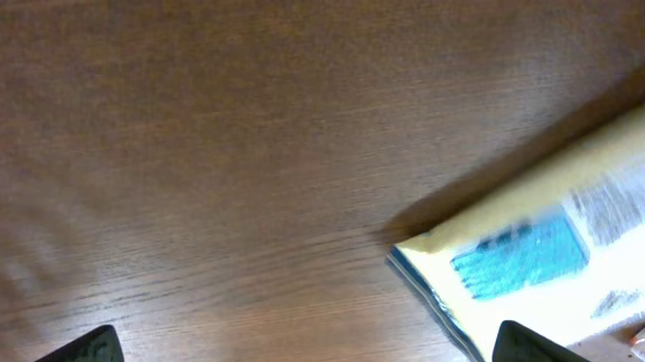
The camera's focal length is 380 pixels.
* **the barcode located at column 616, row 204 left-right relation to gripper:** Right
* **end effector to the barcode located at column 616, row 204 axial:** 9.2 centimetres
